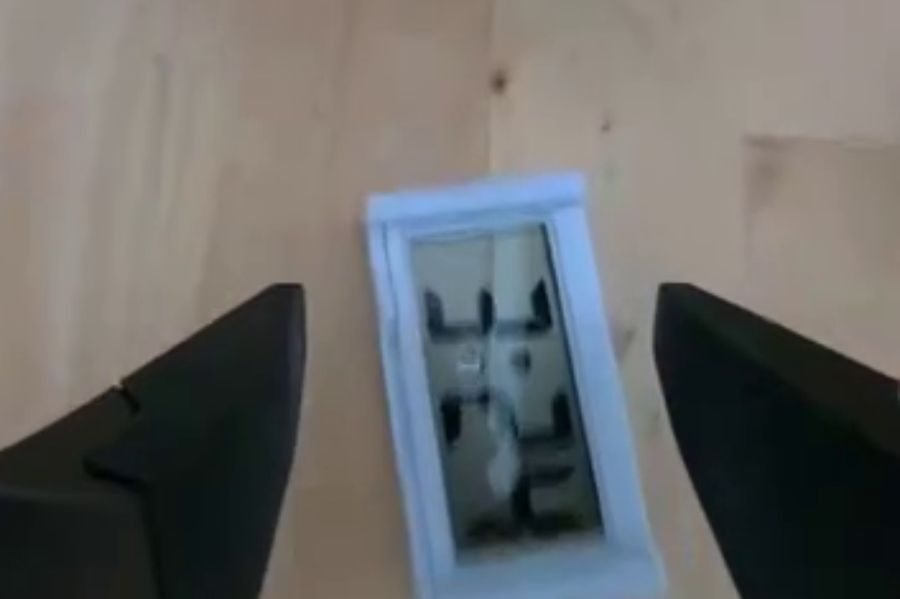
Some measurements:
### Estimate how far the small white-framed digital display at (500, 398) sits to the left or right of the gripper tips.
Something like 0.4 cm to the right.

### Camera frame question: should the TCP go up or down to point at the small white-framed digital display at (500, 398)?
Camera frame says down.

### what depth is the small white-framed digital display at (500, 398) at
Close to 11.5 cm.

